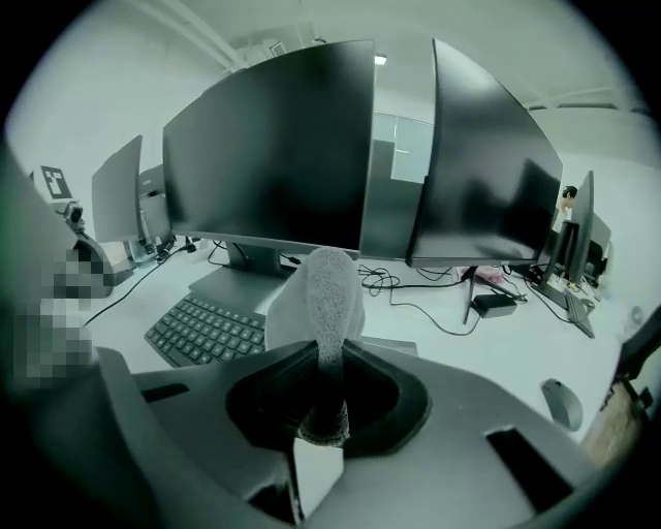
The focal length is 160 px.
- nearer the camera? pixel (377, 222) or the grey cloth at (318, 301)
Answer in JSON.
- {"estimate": "grey cloth at (318, 301)"}
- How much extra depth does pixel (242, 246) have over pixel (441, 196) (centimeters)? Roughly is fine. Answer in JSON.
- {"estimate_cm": 17}
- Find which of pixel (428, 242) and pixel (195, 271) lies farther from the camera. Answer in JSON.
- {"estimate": "pixel (195, 271)"}
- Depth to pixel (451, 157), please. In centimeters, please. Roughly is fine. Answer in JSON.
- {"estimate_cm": 16}
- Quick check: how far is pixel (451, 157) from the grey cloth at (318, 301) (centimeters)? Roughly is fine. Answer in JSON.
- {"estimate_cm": 25}
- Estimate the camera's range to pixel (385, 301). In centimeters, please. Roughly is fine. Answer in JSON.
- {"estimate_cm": 31}
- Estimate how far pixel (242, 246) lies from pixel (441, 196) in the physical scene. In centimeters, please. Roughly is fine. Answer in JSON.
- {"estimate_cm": 42}
